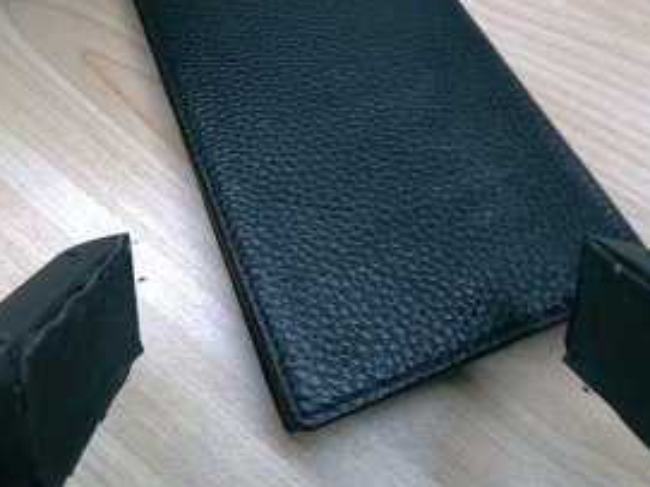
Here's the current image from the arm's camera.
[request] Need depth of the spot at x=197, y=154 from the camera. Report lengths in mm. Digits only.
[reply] 138
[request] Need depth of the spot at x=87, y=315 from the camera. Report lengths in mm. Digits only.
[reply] 73
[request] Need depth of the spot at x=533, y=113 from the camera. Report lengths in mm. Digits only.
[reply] 154
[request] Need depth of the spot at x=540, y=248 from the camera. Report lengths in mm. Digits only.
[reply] 121
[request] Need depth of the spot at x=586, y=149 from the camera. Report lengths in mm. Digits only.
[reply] 164
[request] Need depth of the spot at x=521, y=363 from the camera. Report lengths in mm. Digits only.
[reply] 127
